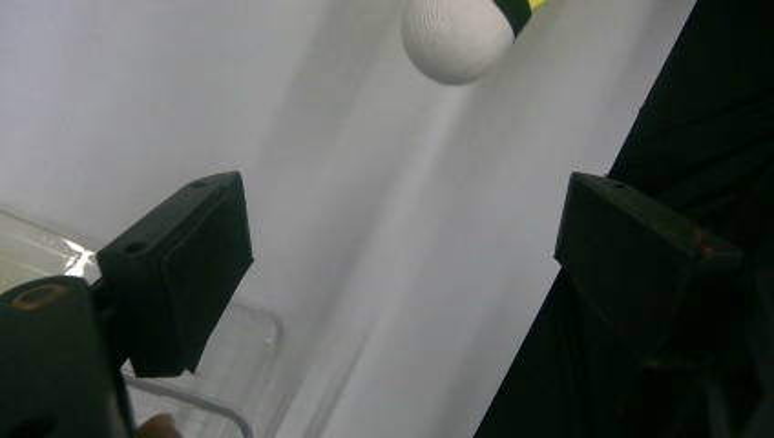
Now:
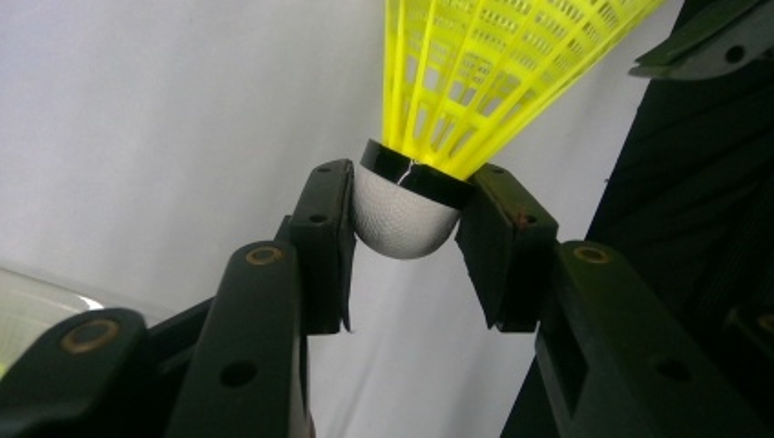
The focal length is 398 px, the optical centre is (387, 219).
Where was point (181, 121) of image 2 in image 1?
[197, 76]
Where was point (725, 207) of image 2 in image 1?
[707, 213]
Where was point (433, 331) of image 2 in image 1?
[429, 308]
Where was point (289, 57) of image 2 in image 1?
[311, 24]
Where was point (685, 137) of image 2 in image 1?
[676, 144]
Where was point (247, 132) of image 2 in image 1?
[263, 94]
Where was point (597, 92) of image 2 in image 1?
[604, 89]
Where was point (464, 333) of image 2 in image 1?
[458, 312]
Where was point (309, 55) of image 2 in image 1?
[331, 24]
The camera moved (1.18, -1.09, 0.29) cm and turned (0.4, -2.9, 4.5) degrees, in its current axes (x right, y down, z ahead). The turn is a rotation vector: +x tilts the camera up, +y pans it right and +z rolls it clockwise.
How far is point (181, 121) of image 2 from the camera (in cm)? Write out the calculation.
Same point in image 1: (197, 76)
Lens distortion: small
Corrected for the turn = (197, 76) rotated by (-0.4, 2.9, -4.5) degrees = (211, 97)
Disparity in x = 211 - 181 = 30 px
Pixels from centre = 211 - 387 = -176 px
Depth = (focal length * move right - pixels from centre * move ahead) / disparity = (398 * 1.18 - (-176) * 0.29) / 30 = (469.64 - (-51.04)) / 30 = 520.68 / 30 = 17.4 cm
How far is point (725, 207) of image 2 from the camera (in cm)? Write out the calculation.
Same point in image 1: (707, 213)
Lens distortion: small
Corrected for the turn = (707, 213) rotated by (-0.4, 2.9, -4.5) degrees = (740, 189)
Disparity in y = 189 - 207 = -18 px
Pixels from centre = 189 - 219 = -30 px
Depth = (focal length * move down - pixels from centre * move ahead) / disparity = (398 * (-1.09) - (-30) * 0.29) / (-18) = (-433.82 - (-8.7)) / (-18) = -425.12 / (-18) = 23.6 cm
